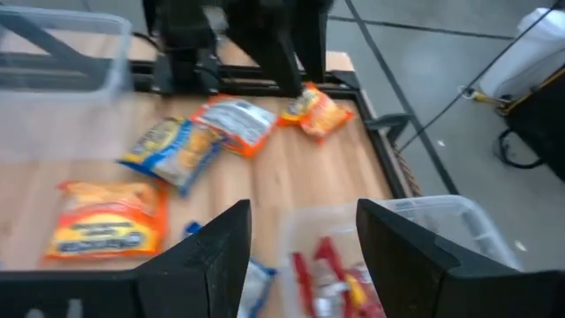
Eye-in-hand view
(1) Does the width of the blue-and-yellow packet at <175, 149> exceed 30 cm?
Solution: No.
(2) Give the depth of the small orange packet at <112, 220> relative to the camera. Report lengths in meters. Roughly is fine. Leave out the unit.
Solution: 0.37
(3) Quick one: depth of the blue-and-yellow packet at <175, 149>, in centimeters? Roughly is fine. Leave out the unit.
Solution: 43
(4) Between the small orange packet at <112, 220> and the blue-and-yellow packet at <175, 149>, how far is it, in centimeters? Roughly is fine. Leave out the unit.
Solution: 13
